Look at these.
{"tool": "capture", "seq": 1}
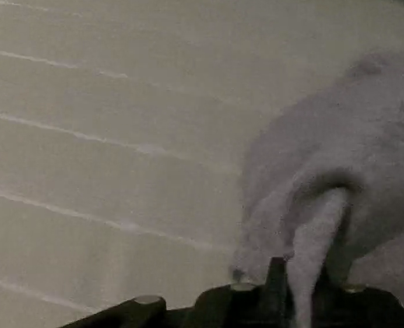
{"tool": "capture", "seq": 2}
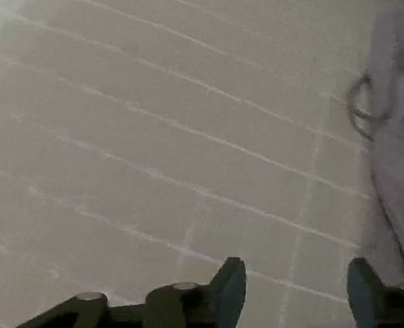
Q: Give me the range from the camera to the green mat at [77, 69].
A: roughly 346 mm
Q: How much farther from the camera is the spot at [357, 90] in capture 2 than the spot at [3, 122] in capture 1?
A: 156 mm
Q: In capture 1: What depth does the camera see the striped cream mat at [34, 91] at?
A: roughly 255 mm
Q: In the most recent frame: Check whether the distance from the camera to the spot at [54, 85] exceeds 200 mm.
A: yes
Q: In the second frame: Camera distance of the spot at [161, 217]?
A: roughly 301 mm
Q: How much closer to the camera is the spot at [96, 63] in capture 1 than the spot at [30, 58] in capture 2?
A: 76 mm
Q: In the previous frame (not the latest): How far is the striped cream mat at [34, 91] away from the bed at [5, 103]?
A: roughly 20 mm
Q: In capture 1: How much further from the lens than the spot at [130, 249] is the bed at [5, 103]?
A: roughly 34 mm
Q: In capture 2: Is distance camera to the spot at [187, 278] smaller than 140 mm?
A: no
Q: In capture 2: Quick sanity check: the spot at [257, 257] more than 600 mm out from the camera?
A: no
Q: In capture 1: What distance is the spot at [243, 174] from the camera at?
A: roughly 232 mm
